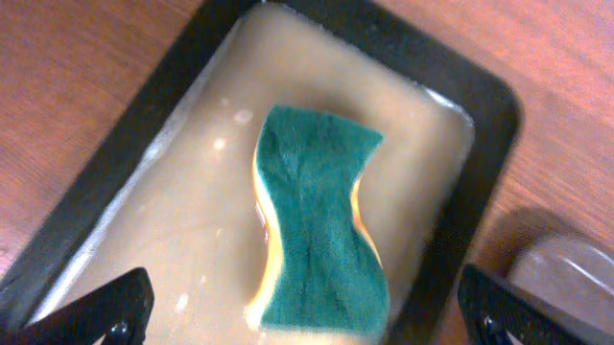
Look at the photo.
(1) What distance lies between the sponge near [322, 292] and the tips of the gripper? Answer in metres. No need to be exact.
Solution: 0.07 metres
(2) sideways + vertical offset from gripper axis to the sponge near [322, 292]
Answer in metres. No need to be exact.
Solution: 0.01 metres to the right and 0.05 metres down
